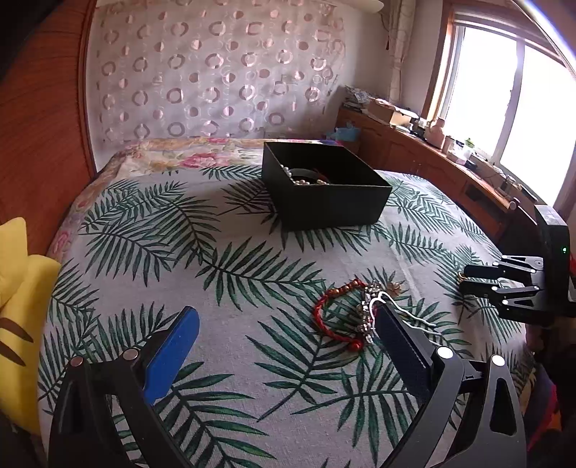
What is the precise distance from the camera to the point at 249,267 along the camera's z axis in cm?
19.6

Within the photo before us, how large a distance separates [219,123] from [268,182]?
74.20 inches

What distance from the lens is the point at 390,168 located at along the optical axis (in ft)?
5.104

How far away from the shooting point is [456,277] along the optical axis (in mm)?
225

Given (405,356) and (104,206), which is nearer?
(405,356)

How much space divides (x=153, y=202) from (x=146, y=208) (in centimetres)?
1.5

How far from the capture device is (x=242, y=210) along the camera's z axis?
25.7 cm

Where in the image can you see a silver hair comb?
(371,310)

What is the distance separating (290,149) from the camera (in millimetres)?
296

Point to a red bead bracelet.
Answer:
[333,317]

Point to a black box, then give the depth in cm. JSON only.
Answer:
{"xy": [324, 187], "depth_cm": 20.9}

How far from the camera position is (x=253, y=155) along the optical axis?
113.6cm

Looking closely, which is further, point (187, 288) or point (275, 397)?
point (187, 288)

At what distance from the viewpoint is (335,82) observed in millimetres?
1739

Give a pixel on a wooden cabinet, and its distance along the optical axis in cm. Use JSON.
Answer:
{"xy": [450, 180], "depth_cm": 108.5}

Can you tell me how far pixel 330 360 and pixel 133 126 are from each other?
2223mm

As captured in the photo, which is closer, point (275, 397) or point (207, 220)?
point (275, 397)

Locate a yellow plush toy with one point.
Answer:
(18, 306)

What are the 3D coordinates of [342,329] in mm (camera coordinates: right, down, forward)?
(43, 67, 163)

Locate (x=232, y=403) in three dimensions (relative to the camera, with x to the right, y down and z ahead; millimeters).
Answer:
(-35, 101, 111)

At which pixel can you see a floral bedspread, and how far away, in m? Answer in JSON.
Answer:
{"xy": [187, 155], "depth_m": 1.046}

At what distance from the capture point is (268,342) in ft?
0.486

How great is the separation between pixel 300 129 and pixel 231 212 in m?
2.086
